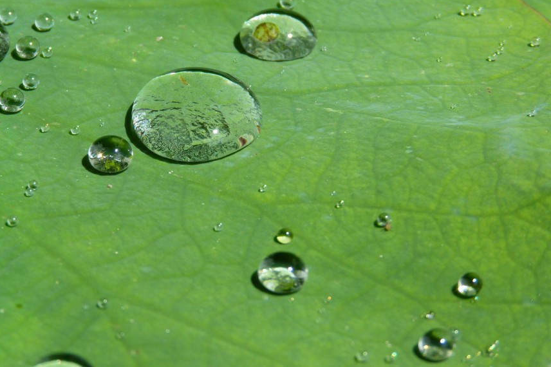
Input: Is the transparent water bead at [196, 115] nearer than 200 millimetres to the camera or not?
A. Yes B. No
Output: A
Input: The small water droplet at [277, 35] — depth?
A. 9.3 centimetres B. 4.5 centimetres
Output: A
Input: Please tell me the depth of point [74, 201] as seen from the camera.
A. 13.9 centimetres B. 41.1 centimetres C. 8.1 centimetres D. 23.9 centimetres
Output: C
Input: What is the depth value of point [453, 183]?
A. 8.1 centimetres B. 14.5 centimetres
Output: A
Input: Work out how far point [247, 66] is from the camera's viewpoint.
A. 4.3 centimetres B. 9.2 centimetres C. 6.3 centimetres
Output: B
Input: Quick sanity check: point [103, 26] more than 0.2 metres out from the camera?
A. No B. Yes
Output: A
